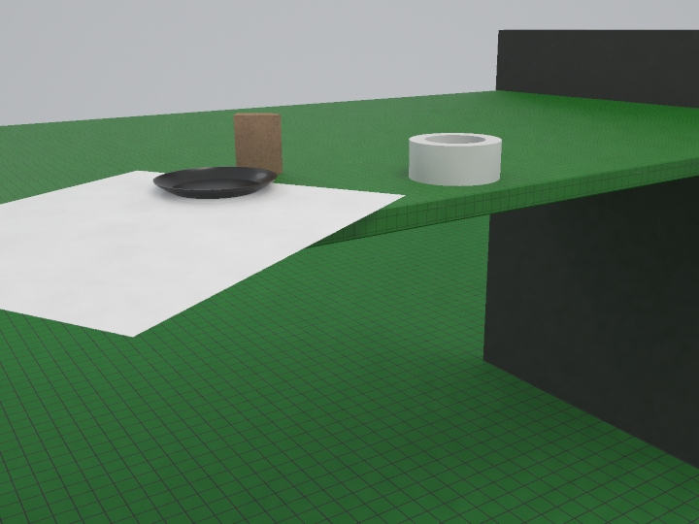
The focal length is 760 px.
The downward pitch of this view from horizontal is 17°.
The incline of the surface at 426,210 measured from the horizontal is 90°.
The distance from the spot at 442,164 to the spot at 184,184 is 31.1 centimetres.
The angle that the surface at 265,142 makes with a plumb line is 0°.
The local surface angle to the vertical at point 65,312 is 90°.
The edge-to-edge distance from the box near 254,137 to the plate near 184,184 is 2.7 centimetres.
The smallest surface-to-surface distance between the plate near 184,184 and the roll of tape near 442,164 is 16.9 centimetres.
